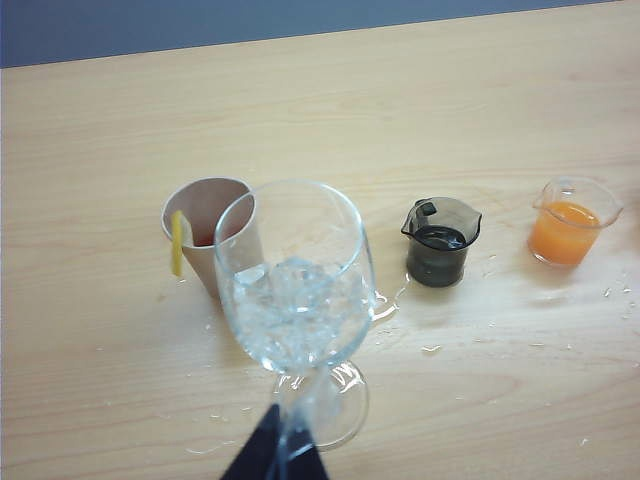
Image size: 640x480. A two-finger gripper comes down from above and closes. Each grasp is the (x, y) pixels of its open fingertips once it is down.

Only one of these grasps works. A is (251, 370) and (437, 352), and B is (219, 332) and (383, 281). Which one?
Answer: B

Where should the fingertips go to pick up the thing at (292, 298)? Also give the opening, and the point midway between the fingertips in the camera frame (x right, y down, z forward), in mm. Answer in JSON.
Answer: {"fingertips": [[217, 302], [382, 278]], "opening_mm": 90, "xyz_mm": [-15, 26, 245]}

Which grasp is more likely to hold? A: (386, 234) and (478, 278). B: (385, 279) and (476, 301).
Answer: A

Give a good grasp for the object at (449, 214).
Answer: [[391, 236], [485, 255]]

